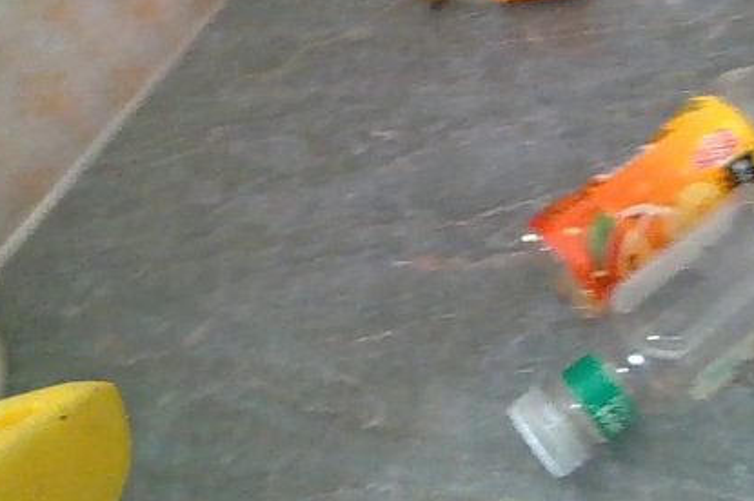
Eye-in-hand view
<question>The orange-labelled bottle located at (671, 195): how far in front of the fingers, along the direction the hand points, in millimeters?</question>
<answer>The orange-labelled bottle located at (671, 195) is 245 millimeters ahead.</answer>
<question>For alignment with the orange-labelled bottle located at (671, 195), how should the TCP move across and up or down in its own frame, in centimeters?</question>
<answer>Aligning the claw with the orange-labelled bottle located at (671, 195) in gripper coordinates takes 9.8 centimeters right and 10.6 centimeters down.</answer>
